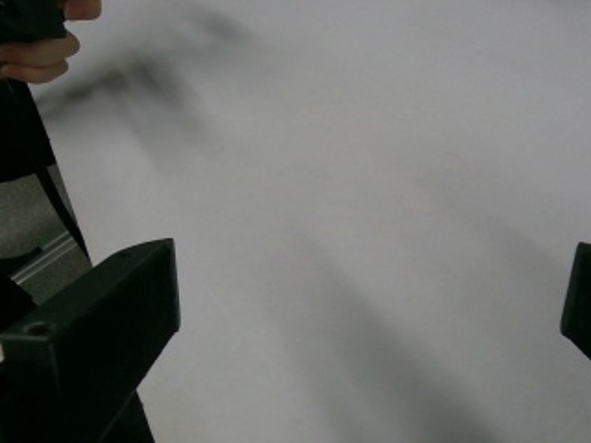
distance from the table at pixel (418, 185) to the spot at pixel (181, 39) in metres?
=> 0.276 m
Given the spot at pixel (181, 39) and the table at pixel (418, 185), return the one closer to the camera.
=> The table at pixel (418, 185)
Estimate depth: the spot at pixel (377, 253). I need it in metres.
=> 0.183 m
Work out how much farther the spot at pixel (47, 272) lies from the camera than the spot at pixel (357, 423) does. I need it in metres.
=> 1.007 m
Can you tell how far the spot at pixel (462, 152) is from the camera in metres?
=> 0.198 m
